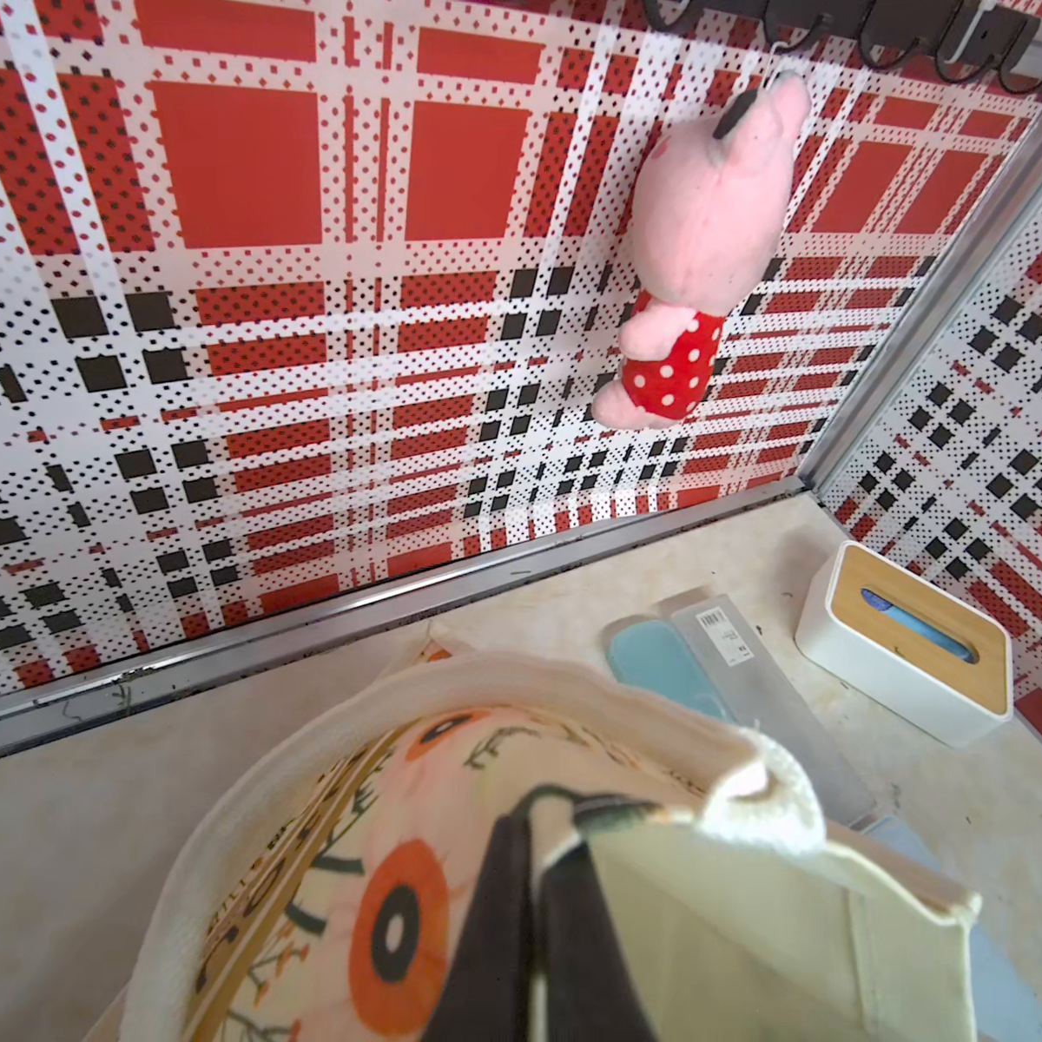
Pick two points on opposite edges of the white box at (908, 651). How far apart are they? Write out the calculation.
Real span ≈ 13.3 cm
Edge pixels: (879, 701), (944, 592)
Apparent span = √((944 − 879)² + (701 − 592)²) = 127 px
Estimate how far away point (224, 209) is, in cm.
29.0
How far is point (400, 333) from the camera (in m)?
0.394
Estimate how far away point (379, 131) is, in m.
0.298
